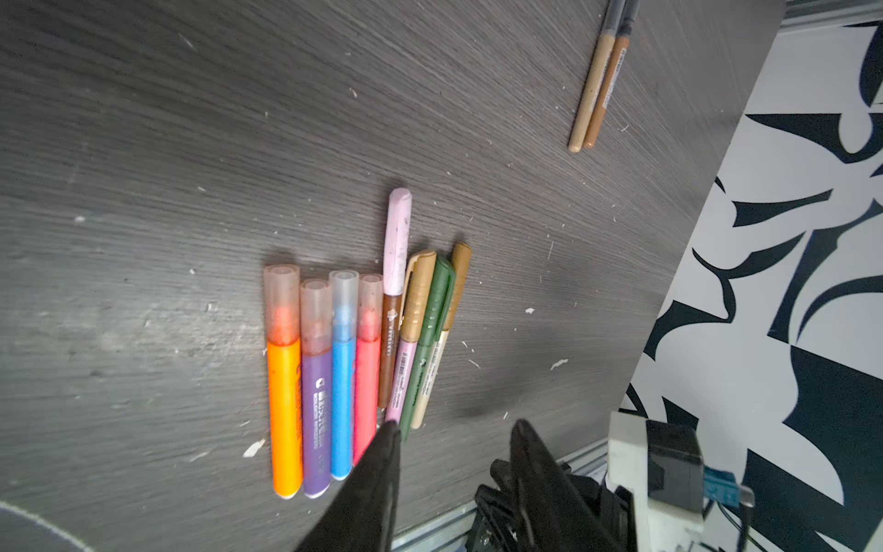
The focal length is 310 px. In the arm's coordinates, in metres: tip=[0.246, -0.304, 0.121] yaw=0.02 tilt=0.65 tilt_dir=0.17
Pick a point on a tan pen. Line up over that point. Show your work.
Tan pen: at (590, 83)
Going straight down, the gripper lands at: (338, 307)
Error right in the picture ≈ 0.213 m
Error up in the picture ≈ 0.117 m
Picture right, in the arm's axes = (cos(yaw), sin(yaw)) = (cos(0.02), sin(0.02)) = (1.000, 0.020)
Picture up, in the arm's axes = (-sin(yaw), cos(yaw)) = (-0.020, 1.000)
Move = error right × picture right + error up × picture up = 0.213 × (1.000, 0.020) + 0.117 × (-0.020, 1.000) = (0.211, 0.121) m
New position = tip + move = (0.246, -0.304) + (0.211, 0.121) = (0.457, -0.183) m
Distance to move = √(0.211² + 0.121²) = 0.243 m
Lined up already (within 0.02 m)? 0.243 ≥ 0.02, so no
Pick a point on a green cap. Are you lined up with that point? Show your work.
Green cap: at (443, 274)
Going straight down, the gripper lands at: (338, 307)
Error right in the picture ≈ 0.069 m
Error up in the picture ≈ 0.001 m
Picture right, in the arm's axes = (cos(yaw), sin(yaw)) = (cos(0.02), sin(0.02)) = (1.000, 0.020)
Picture up, in the arm's axes = (-sin(yaw), cos(yaw)) = (-0.020, 1.000)
Move = error right × picture right + error up × picture up = 0.069 × (1.000, 0.020) + 0.001 × (-0.020, 1.000) = (0.069, 0.002) m
New position = tip + move = (0.246, -0.304) + (0.069, 0.002) = (0.315, -0.302) m
Distance to move = √(0.069² + 0.002²) = 0.069 m
Lined up (within 0.02 m)? 0.069 ≥ 0.02, so no
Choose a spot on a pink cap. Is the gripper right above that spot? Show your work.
Pink cap: at (400, 198)
Going straight down, the gripper lands at: (338, 307)
Error right in the picture ≈ 0.040 m
Error up in the picture ≈ 0.051 m
Picture right, in the arm's axes = (cos(yaw), sin(yaw)) = (cos(0.02), sin(0.02)) = (1.000, 0.020)
Picture up, in the arm's axes = (-sin(yaw), cos(yaw)) = (-0.020, 1.000)
Move = error right × picture right + error up × picture up = 0.040 × (1.000, 0.020) + 0.051 × (-0.020, 1.000) = (0.039, 0.052) m
New position = tip + move = (0.246, -0.304) + (0.039, 0.052) = (0.285, -0.252) m
Distance to move = √(0.039² + 0.052²) = 0.065 m
Lined up (within 0.02 m)? 0.065 ≥ 0.02, so no
